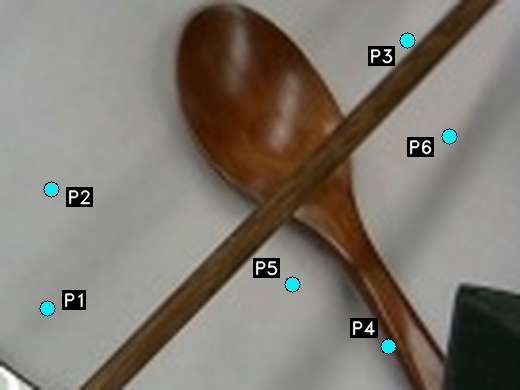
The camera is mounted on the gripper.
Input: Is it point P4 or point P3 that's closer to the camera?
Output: point P4
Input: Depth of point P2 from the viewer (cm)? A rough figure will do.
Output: 23
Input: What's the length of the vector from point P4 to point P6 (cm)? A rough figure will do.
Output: 7
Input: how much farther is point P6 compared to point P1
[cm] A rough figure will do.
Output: 5
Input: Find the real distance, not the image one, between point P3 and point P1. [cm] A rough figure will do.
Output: 14
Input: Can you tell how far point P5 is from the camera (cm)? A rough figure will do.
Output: 23
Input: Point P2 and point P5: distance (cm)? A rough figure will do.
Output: 7
